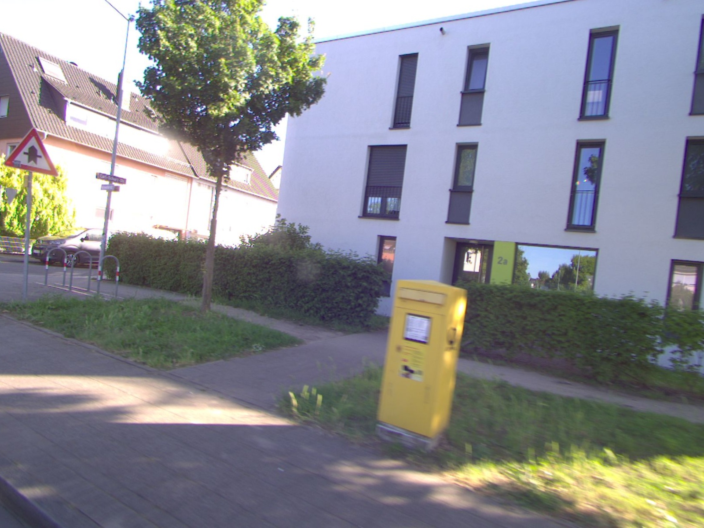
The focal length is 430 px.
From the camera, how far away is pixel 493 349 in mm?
8059

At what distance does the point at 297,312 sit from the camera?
10151mm

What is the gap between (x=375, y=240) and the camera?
14174 mm

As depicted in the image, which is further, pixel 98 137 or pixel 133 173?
pixel 133 173

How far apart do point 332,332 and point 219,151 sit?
163 inches

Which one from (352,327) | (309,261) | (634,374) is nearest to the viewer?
(634,374)

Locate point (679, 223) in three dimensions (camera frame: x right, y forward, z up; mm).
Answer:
(7837, 10285, 931)

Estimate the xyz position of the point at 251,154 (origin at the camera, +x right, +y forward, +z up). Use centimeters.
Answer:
(-187, 814, 195)

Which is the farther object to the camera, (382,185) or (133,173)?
(133,173)

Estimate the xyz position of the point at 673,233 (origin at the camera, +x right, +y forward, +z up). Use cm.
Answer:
(771, 1029, 70)

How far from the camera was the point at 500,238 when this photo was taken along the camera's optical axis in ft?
40.1

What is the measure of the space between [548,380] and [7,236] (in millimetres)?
25052

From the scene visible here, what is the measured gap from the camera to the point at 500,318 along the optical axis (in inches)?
309

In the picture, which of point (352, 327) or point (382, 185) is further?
point (382, 185)

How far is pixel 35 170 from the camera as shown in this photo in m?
7.65

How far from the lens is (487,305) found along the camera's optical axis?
312 inches

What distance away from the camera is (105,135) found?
29119 mm

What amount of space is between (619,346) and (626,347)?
0.33 feet

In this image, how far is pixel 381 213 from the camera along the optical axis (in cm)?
1437

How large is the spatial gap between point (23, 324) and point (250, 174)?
3549cm

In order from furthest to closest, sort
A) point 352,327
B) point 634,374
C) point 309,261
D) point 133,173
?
point 133,173 > point 309,261 > point 352,327 > point 634,374

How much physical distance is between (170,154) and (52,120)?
8.41 metres

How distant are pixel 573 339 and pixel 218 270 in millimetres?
8763
